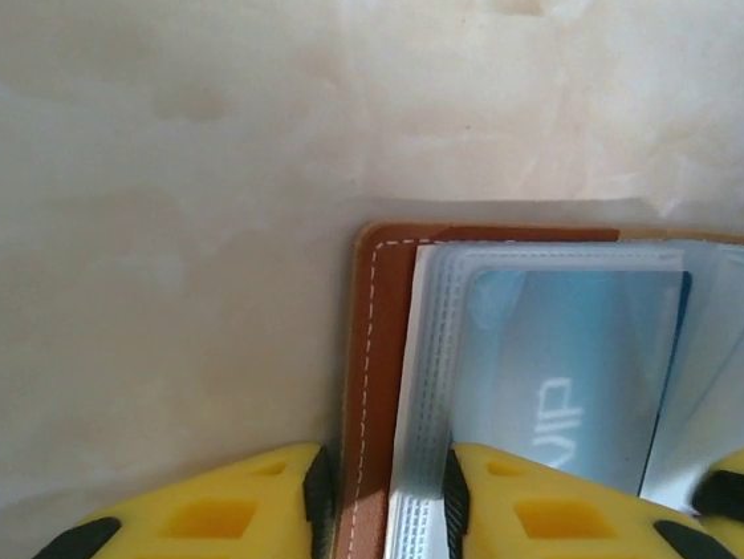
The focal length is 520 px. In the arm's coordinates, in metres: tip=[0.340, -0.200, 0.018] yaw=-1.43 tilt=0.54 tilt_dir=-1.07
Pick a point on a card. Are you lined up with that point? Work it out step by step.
Card: at (564, 377)
Where the gripper would land: (386, 465)
Error right in the picture ≈ 0.033 m
Error up in the picture ≈ 0.013 m
Picture right, in the arm's axes = (cos(yaw), sin(yaw)) = (cos(-1.43), sin(-1.43)) = (0.140, -0.990)
Picture up, in the arm's axes = (-sin(yaw), cos(yaw)) = (0.990, 0.140)
Move = error right × picture right + error up × picture up = 0.033 × (0.140, -0.990) + 0.013 × (0.990, 0.140) = (0.017, -0.031) m
Goal = tip + move = (0.340, -0.200) + (0.017, -0.031) = (0.357, -0.231) m
Length of the move = √(0.017² + (-0.031)²) = 0.035 m
Lined up (within 0.02 m)? 0.035 ≥ 0.02, so no
